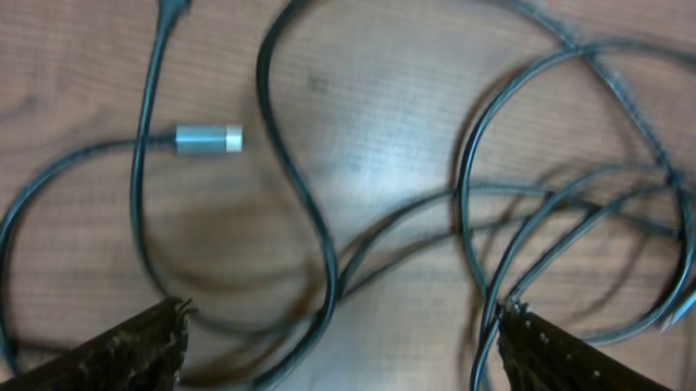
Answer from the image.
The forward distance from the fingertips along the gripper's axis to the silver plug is 0.09 m.
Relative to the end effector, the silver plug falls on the left.
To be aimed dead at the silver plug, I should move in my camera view up.
